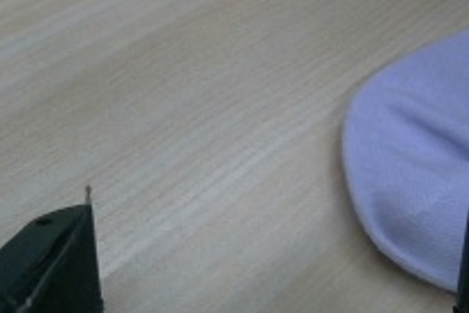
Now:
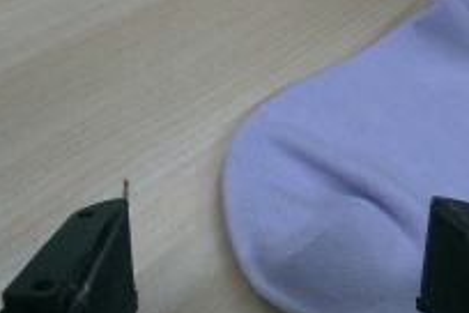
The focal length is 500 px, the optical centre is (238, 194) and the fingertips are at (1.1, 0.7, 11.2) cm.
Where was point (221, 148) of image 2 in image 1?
[339, 116]
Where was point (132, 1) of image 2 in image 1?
out of view
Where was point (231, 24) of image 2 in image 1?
out of view
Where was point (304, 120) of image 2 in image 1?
[419, 90]
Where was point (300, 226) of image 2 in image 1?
[423, 187]
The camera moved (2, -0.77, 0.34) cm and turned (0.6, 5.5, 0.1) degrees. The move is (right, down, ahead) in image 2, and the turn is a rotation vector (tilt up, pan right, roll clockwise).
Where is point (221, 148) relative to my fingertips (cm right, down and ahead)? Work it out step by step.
Same point in image 1: (339, 116)
Lens distortion: small
Corrected for the turn = (339, 116) rotated by (-0.6, -5.5, -0.1) degrees = (290, 122)
Parallax in x = 290 - 221 = 69 px
Pixels from centre = 290 - 238 = 52 px
Depth = (focal length * move right - pixels from centre * move ahead) / parallax = (500 * 2 - 52 * 0.34) / 69 = (1000 - 17.68) / 69 = 982.32 / 69 = 14.2 cm
Right of the camera = (x - centre x) * depth / focal length = (221 - 238) * 14.2 / 500 = -0.5 cm
Down from the camera = (y - centre y) * depth / focal length = (148 - 194) * 14.2 / 500 = -1.3 cm
Offset = (right, down, depth) - fingertips = (-0.5, -1.3, 14.2) - (1.1, 0.7, 11.2) = (-1.6, -2.0, 3.0) cm
If I closed now, would that point be between the fingertips? no
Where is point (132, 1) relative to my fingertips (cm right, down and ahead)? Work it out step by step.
Same point in image 1: out of view, so can't triangulate
Depth by eye ≈ 16.3 cm
Right of the camera = (x - centre x) * depth / focal length = (132 - 238) * 16.3 / 500 = -3.5 cm
Down from the camera = (y - centre y) * depth / focal length = (1 - 194) * 16.3 / 500 = -6.3 cm
Offset = (right, down, depth) - fingertips = (-3.5, -6.3, 16.3) - (1.1, 0.7, 11.2) = (-4.6, -7.0, 5.1) cm
If I closed now, would that point be between the fingertips? no
